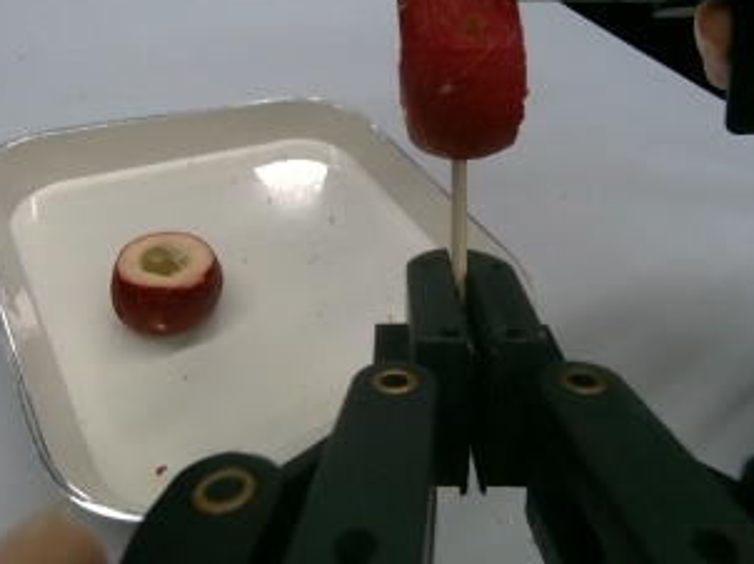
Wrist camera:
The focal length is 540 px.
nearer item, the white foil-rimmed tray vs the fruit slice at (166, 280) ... fruit slice
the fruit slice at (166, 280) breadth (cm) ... 3
